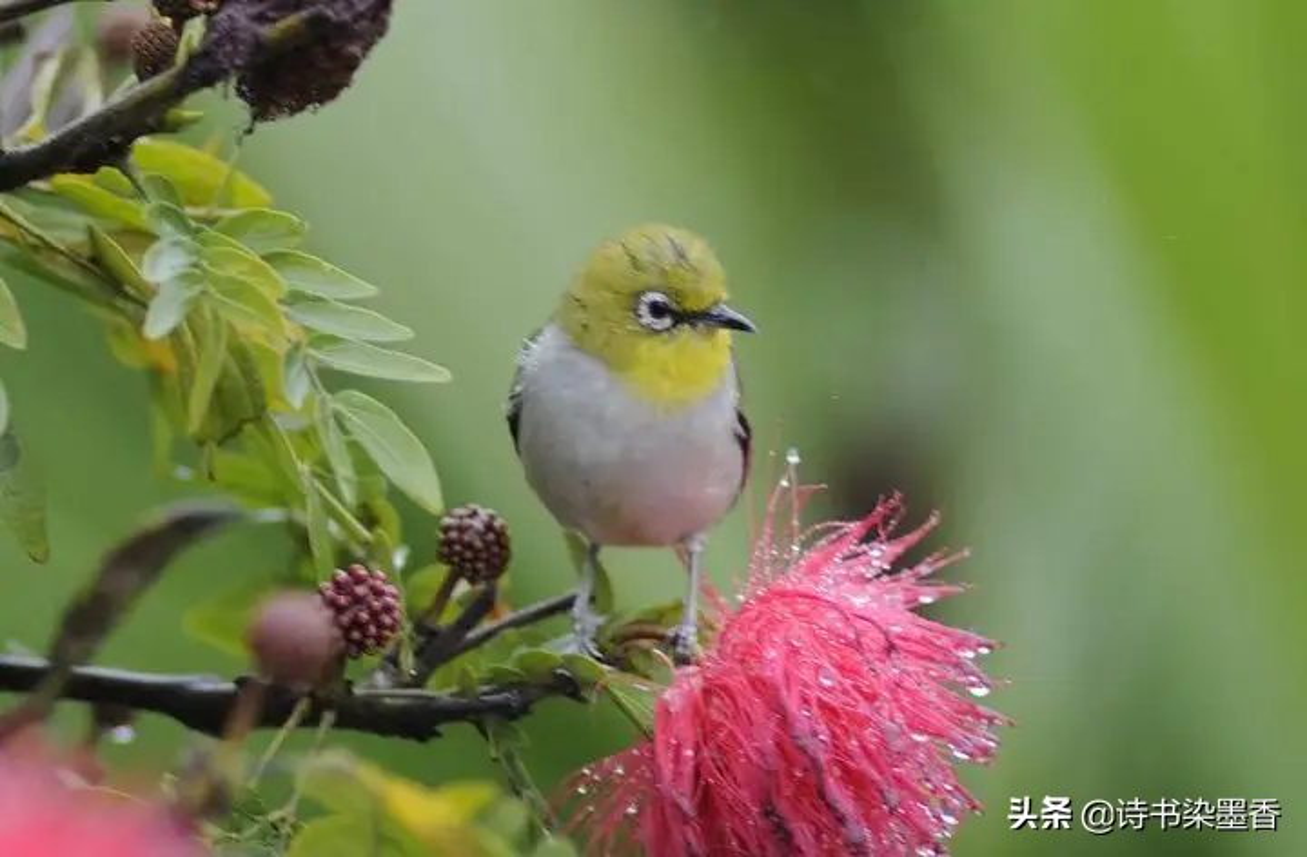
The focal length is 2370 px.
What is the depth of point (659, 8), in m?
0.58
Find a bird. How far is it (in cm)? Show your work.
Pixel: (636, 409)
Edge pixels: (596, 652), (643, 227)
Size in the image = √((643 - 596)² + (652 - 227)²) = 428 px
Physical size ≈ 8.0 cm
Depth = focal length · physical size / size in the image = 2370 · 8.0 / 428 = 44.3 cm
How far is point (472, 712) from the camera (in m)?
0.37
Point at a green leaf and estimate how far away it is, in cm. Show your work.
Pixel: (374, 362)
Edge pixels: (309, 347), (449, 376)
Size in the image = √((449 - 309)² + (376 - 347)²) = 143 px
Physical size ≈ 2.1 cm
Depth = focal length · physical size / size in the image = 2370 · 2.1 / 143 = 34.8 cm
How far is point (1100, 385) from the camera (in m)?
0.58
